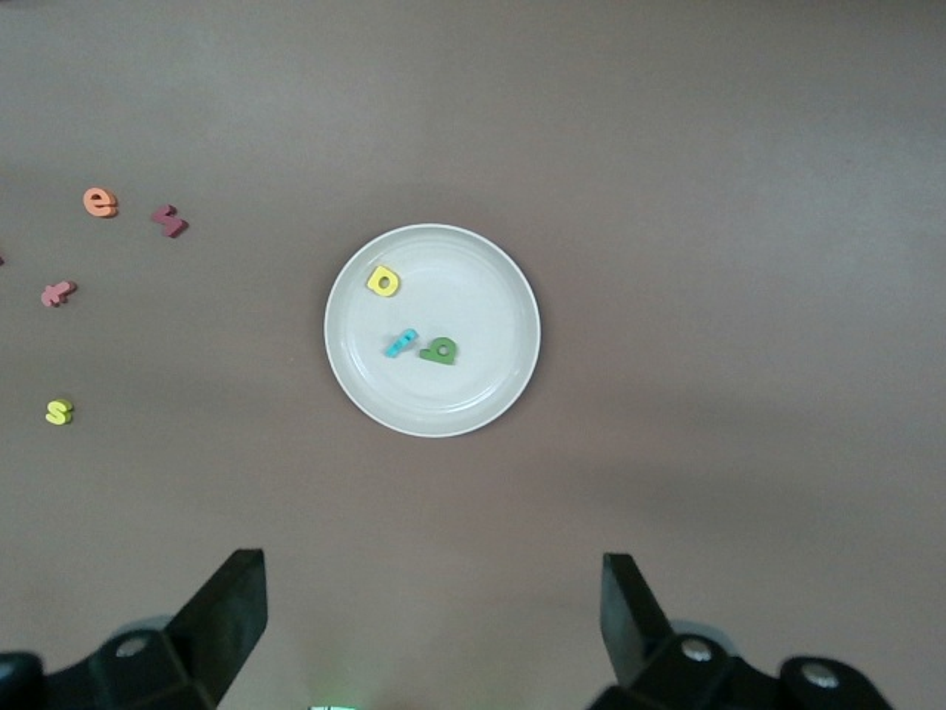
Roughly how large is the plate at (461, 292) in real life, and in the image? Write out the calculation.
True size ≈ 19.8 cm
Opposite edges: (356, 254), (507, 406)
Apparent size = √((507 − 356)² + (406 − 254)²) = 214 px
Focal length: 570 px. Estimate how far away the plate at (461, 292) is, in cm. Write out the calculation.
Distance = focal length × true size ÷ apparent size = 570 × 19.8 ÷ 214 = 52.7 cm
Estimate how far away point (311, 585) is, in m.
0.619
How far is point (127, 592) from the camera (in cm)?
63.0
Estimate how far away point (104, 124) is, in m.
0.520
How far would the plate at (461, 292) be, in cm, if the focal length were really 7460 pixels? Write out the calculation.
Distance = focal length × true size ÷ apparent size = 7460 × 19.8 ÷ 214 = 690.2 cm
